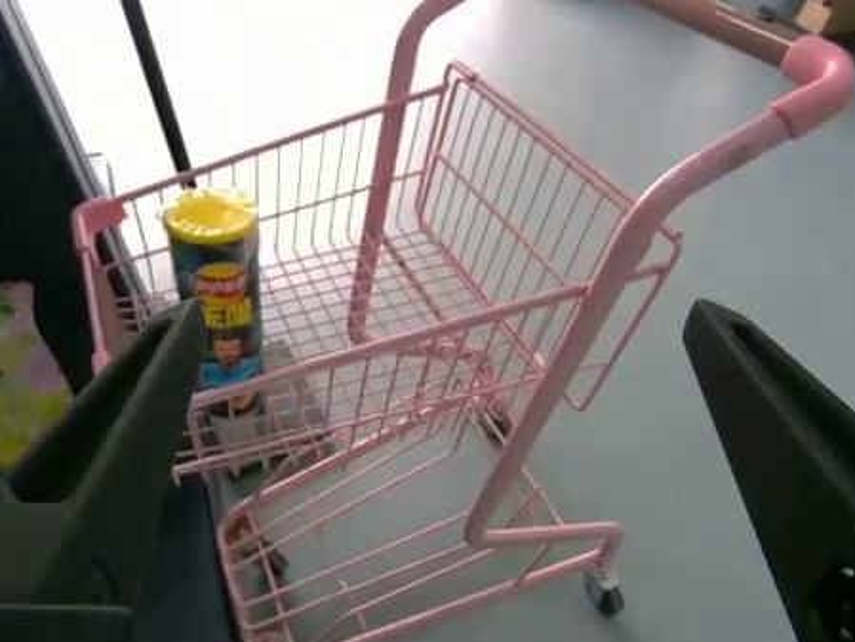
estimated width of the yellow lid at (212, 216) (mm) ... 67
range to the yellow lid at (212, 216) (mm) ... 455
